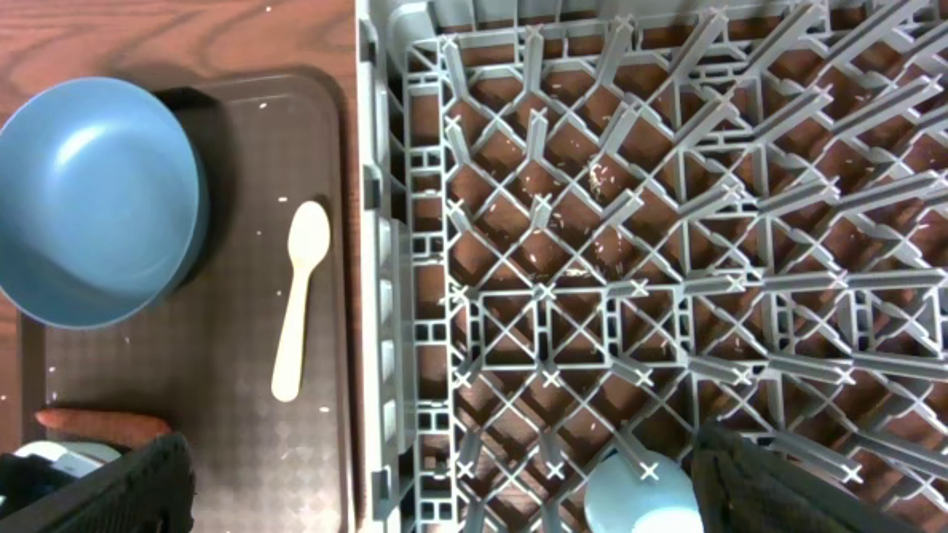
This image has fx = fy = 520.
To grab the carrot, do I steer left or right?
left
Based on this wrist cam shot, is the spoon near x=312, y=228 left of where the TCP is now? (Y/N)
Y
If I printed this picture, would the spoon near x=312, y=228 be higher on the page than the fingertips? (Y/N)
Y
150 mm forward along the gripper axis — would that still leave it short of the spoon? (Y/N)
Y
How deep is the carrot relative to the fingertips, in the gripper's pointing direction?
260 mm
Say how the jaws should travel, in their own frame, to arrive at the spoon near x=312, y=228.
99 mm left, 61 mm down, 325 mm forward
